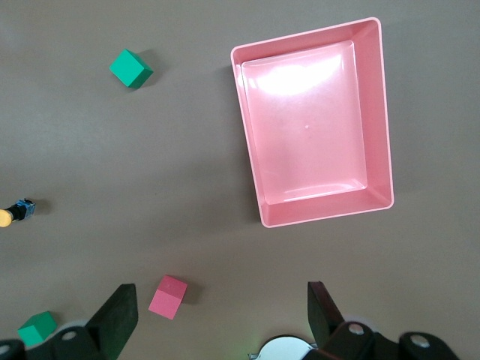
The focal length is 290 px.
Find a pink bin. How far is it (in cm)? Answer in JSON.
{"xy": [310, 88], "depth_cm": 57.0}
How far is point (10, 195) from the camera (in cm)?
66.3
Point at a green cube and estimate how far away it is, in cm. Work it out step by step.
Pixel: (129, 67)
Endpoints: (121, 80), (141, 58)
Size in pixels = sqrt((141 - 121)^2 + (80 - 58)^2) = 30 px
Actual size: about 5.6 cm
Distance = focal length * actual size / size in pixels = 290 * 5.6 / 30 = 54.1 cm
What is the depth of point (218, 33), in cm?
55.7
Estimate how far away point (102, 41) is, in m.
0.571
